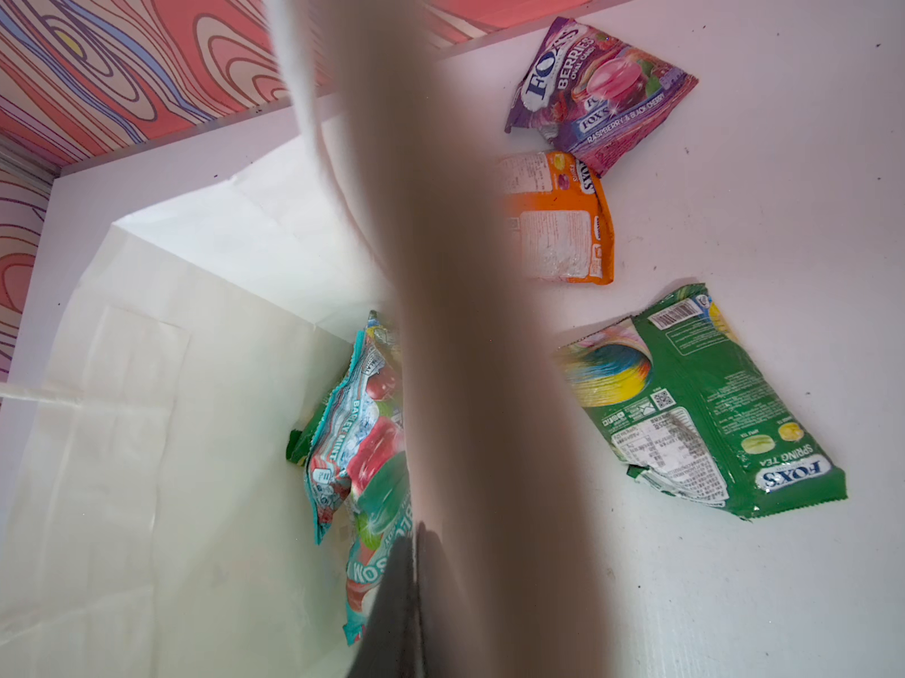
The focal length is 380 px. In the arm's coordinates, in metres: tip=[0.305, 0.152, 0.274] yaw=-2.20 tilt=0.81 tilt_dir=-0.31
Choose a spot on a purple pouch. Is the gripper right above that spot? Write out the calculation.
Purple pouch: pixel (599, 94)
Going straight down, the gripper lands at: (498, 484)
Offset right in the picture ≈ 0.116 m
Offset up in the picture ≈ 0.315 m
Picture right, in the arm's axes = (cos(yaw), sin(yaw)) = (cos(-2.20), sin(-2.20)) = (-0.589, -0.808)
Picture up, in the arm's axes = (-sin(yaw), cos(yaw)) = (0.808, -0.589)
Move = offset right × picture right + offset up × picture up = 0.116 × (-0.589, -0.808) + 0.315 × (0.808, -0.589) = (0.186, -0.279) m
Target = tip + move = (0.305, 0.152) + (0.186, -0.279) = (0.491, -0.127) m
Length of the move = √(0.186² + (-0.279)²) = 0.335 m
Lined up (within 0.02 m)? 0.335 ≥ 0.02, so no
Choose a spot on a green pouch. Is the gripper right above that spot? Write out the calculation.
Green pouch: pixel (699, 404)
Going straight down, the gripper lands at: (498, 484)
Offset right in the picture ≈ 0.150 m
Offset up in the picture ≈ 0.054 m
Picture right, in the arm's axes = (cos(yaw), sin(yaw)) = (cos(-2.20), sin(-2.20)) = (-0.589, -0.808)
Picture up, in the arm's axes = (-sin(yaw), cos(yaw)) = (0.808, -0.589)
Move = offset right × picture right + offset up × picture up = 0.150 × (-0.589, -0.808) + 0.054 × (0.808, -0.589) = (-0.045, -0.153) m
Target = tip + move = (0.305, 0.152) + (-0.045, -0.153) = (0.260, -0.001) m
Length of the move = √((-0.045)² + (-0.153)²) = 0.159 m
Lined up (within 0.02 m)? 0.159 ≥ 0.02, so no
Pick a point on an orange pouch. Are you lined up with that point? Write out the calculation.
Orange pouch: pixel (557, 224)
Going straight down, the gripper lands at: (498, 484)
Offset right in the picture ≈ 0.069 m
Offset up in the picture ≈ 0.209 m
Picture right, in the arm's axes = (cos(yaw), sin(yaw)) = (cos(-2.20), sin(-2.20)) = (-0.589, -0.808)
Picture up, in the arm's axes = (-sin(yaw), cos(yaw)) = (0.808, -0.589)
Move = offset right × picture right + offset up × picture up = 0.069 × (-0.589, -0.808) + 0.209 × (0.808, -0.589) = (0.128, -0.179) m
Target = tip + move = (0.305, 0.152) + (0.128, -0.179) = (0.433, -0.027) m
Length of the move = √(0.128² + (-0.179)²) = 0.220 m
Lined up (within 0.02 m)? 0.220 ≥ 0.02, so no
